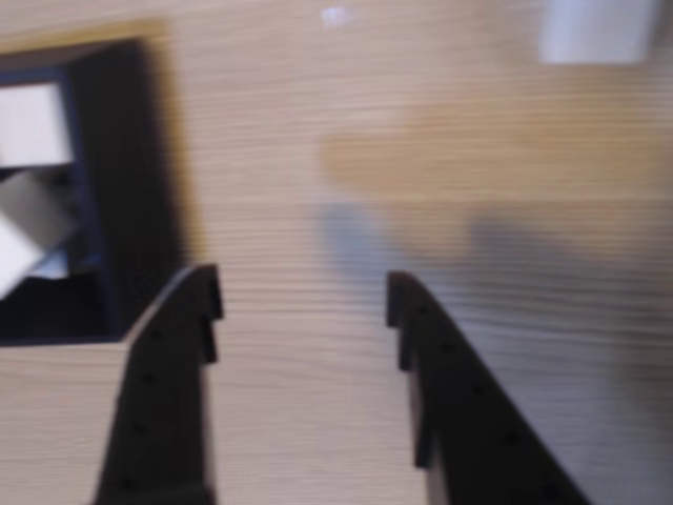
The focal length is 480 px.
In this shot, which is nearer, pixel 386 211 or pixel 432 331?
pixel 432 331

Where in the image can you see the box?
[127, 188]

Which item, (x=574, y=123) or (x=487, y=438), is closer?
(x=487, y=438)

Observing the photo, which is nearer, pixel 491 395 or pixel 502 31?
pixel 491 395

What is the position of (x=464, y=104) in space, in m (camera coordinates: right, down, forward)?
(0.047, -0.046, 0.154)

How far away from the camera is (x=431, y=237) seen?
0.567 feet

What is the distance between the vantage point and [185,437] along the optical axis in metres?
0.074

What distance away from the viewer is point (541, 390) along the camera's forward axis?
7.57 inches

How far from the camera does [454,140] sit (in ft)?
0.522

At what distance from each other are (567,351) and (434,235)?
83mm

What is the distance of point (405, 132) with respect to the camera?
0.524ft

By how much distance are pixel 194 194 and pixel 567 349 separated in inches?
6.61

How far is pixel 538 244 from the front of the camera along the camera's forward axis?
0.552ft

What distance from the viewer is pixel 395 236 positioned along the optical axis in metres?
0.174

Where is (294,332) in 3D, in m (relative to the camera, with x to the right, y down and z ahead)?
(-0.013, 0.038, 0.193)

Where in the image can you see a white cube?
(595, 31)

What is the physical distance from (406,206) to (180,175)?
0.085m

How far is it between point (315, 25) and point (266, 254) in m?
0.085

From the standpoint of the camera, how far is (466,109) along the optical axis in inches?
6.09
